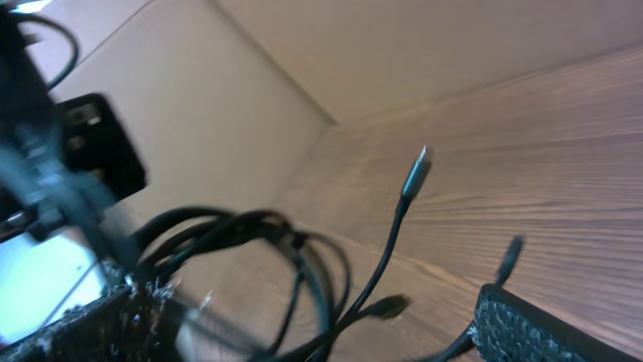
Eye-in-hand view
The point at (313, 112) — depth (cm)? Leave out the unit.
115.2
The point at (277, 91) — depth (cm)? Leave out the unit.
108.8
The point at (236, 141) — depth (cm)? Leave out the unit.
103.8
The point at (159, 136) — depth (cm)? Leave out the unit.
93.7
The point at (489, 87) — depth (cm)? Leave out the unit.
60.9
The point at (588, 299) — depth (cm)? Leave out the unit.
29.6
